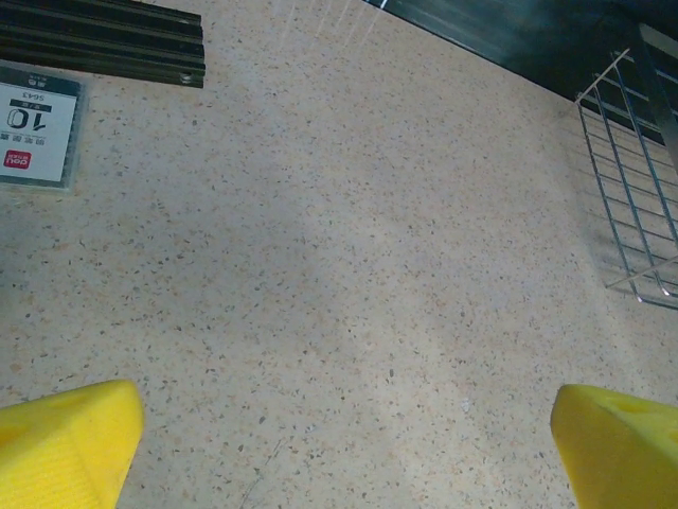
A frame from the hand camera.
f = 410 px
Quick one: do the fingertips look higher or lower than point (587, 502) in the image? higher
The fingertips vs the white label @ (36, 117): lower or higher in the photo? lower
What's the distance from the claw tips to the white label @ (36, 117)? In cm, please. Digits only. 27.4
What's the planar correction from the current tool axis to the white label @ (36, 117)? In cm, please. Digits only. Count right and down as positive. [-19.2, -3.3]
